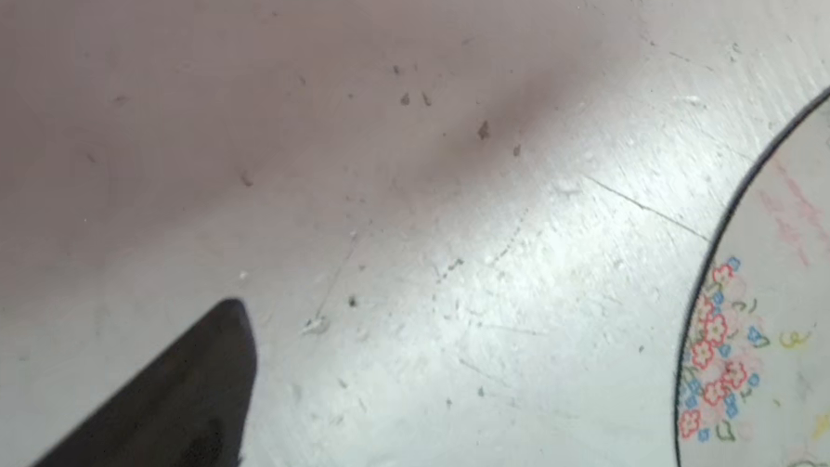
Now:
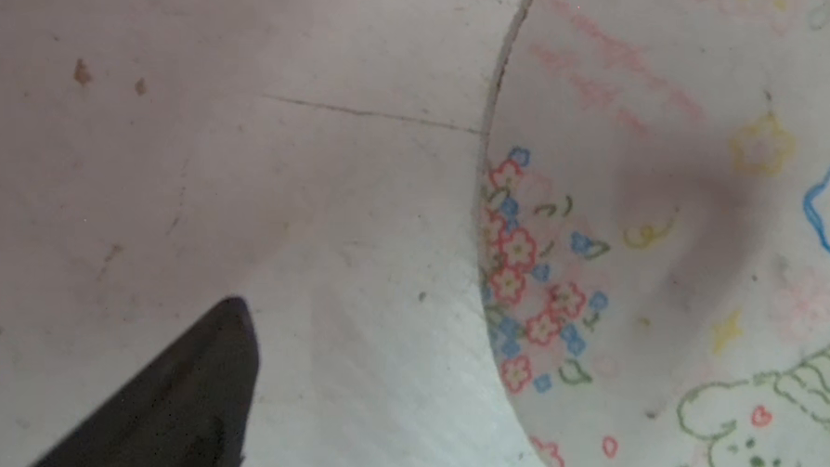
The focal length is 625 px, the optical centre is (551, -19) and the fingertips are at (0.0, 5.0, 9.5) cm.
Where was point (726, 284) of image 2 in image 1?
out of view
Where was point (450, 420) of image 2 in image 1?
[631, 450]
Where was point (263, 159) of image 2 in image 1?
[573, 220]
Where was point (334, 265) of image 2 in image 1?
[593, 312]
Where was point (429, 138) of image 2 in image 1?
[678, 236]
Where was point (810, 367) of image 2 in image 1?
out of view
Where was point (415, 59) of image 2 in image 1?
[685, 180]
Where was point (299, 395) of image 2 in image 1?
[539, 406]
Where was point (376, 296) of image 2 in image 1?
[612, 342]
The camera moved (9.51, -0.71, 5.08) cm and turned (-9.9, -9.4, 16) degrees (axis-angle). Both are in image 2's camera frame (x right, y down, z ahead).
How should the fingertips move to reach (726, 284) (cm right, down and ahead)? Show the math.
Same point in image 1: out of view, so can't triangulate
Depth ≈ 12.1 cm
Right of the camera ≈ 3.4 cm
Down from the camera ≈ 5.5 cm
Offset = (right, down, depth) - fingertips = (3.4, 5.5, 12.1) - (0.0, 5.0, 9.5) = (3.4, 0.5, 2.6) cm
Between the fingers? no
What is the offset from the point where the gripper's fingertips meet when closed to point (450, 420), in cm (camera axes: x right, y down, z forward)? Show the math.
Same point in image 1: (631, 450)
Lens distortion: small
Corrected for the turn = (631, 450) rotated by (9.9, 9.4, -16) degrees = (831, 268)
Shift in x = 831 - 450 = 381 px
Pixels from centre = 831 - 551 = 280 px
Depth = (focal length × move right - pixels from centre × move ahead) / shift = (625 × 9.51 - 280 × 5.08) / 381 = (5943.75 - 1422.4) / 381 = 4521.35 / 381 = 11.9 cm
Right of the camera ≈ -1.9 cm
Down from the camera ≈ 7.8 cm
Offset = (right, down, depth) - fingertips = (-1.9, 7.8, 11.9) - (0.0, 5.0, 9.5) = (-1.9, 2.8, 2.4) cm
Between the fingers? no
